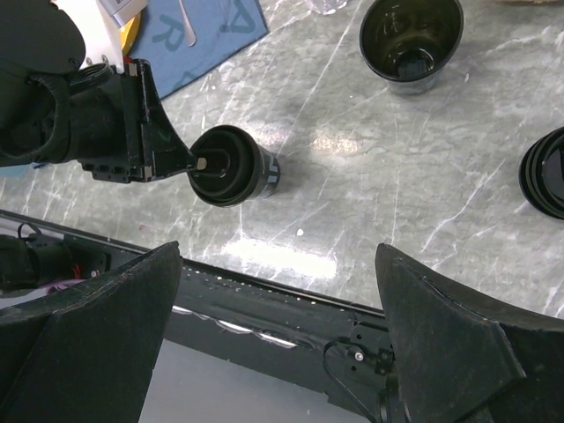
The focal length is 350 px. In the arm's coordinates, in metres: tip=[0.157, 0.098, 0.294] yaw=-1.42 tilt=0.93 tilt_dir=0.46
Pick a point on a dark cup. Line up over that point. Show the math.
Dark cup: pixel (241, 172)
Spot straight below the gripper: (378, 223)
Gap right in the picture ~ -0.121 m
Gap up in the picture ~ 0.056 m
Picture right, in the arm's axes = (cos(yaw), sin(yaw)) = (cos(-1.42), sin(-1.42)) = (0.150, -0.989)
Picture up, in the arm's axes = (-sin(yaw), cos(yaw)) = (0.989, 0.150)
Move = gap right * picture right + gap up * picture up = -0.121 * (0.150, -0.989) + 0.056 * (0.989, 0.150) = (0.037, 0.128) m
Target = tip + move = (0.157, 0.098) + (0.037, 0.128) = (0.194, 0.226) m
Distance to move = sqrt(0.037**2 + 0.128**2) = 0.133 m
Already lined up (within 0.02 m)? 0.133 >= 0.02, so no
